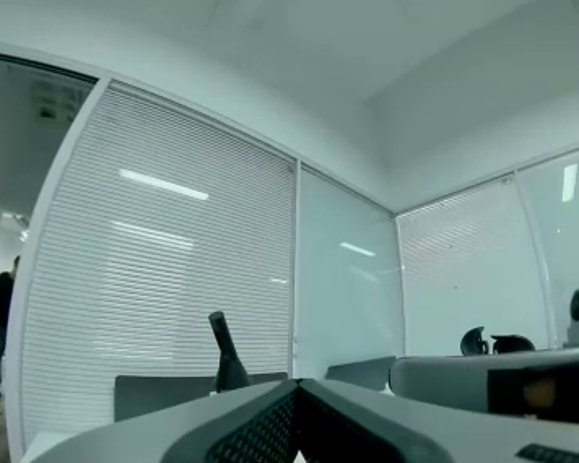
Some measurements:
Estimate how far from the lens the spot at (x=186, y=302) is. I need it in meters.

0.969 meters

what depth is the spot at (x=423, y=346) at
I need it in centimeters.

170.4 centimeters

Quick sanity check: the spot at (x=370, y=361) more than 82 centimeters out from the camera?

yep

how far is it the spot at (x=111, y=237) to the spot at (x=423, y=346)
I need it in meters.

2.194 meters

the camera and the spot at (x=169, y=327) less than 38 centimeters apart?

nope

